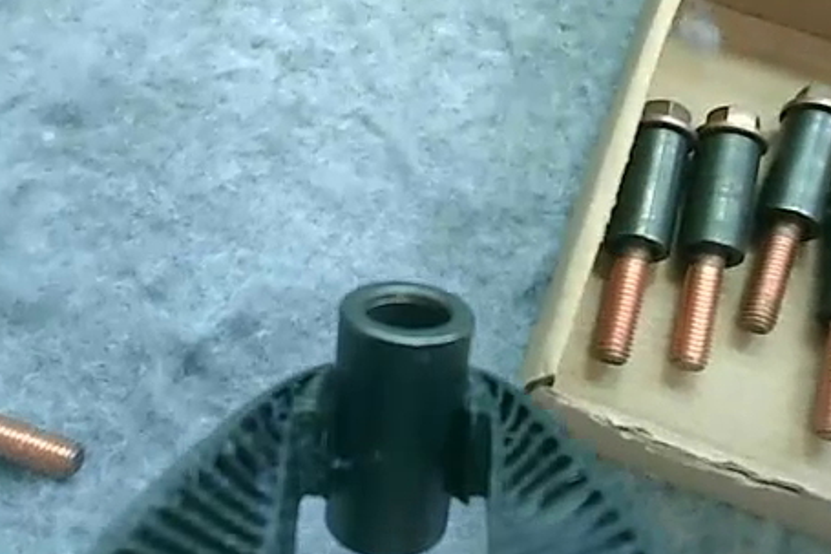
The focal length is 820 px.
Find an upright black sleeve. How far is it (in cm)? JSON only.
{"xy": [404, 364], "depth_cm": 11.3}
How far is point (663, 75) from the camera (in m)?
0.251
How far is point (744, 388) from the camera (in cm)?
21.6
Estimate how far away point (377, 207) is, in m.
0.231
